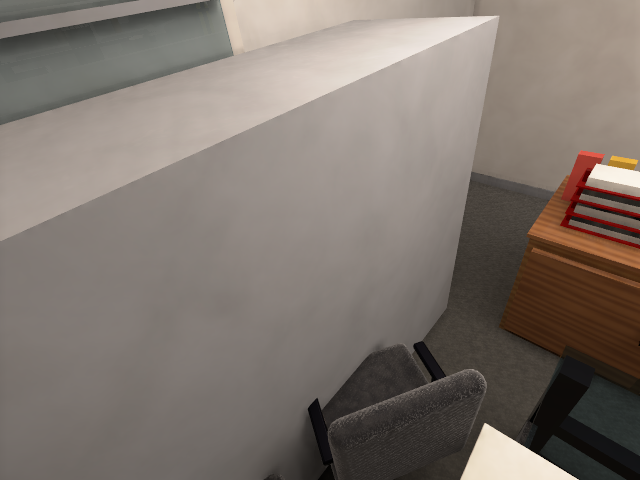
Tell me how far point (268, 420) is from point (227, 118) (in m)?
0.93

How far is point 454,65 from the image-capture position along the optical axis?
114.9cm

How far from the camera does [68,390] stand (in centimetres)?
56.2

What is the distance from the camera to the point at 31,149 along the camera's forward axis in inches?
27.50

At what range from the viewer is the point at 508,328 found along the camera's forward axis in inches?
82.01

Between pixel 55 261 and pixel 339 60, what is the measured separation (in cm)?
88.7

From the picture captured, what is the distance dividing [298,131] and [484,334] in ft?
6.52

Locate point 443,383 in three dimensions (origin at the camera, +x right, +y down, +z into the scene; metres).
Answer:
(0.348, 0.404, 0.944)

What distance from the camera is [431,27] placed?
125.0 centimetres

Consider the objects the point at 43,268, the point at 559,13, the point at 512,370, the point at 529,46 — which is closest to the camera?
the point at 43,268

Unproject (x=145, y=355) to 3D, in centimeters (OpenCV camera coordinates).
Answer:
(-33.8, 22.4, 64.9)

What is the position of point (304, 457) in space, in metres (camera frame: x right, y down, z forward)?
(-0.066, 0.923, 1.423)

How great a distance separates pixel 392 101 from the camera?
954 mm

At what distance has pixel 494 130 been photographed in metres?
3.17

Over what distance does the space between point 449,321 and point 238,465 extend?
1.66 m

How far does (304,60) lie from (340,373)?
117.3cm

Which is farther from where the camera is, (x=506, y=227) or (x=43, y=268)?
(x=506, y=227)

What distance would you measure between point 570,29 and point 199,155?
3088 millimetres

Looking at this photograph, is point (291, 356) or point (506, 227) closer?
point (291, 356)

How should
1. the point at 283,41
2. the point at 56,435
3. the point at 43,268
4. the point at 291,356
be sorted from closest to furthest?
1. the point at 43,268
2. the point at 56,435
3. the point at 291,356
4. the point at 283,41

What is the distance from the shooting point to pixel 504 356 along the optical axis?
79.64 inches

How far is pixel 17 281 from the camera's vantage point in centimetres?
45.5

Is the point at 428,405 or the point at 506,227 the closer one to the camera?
the point at 428,405
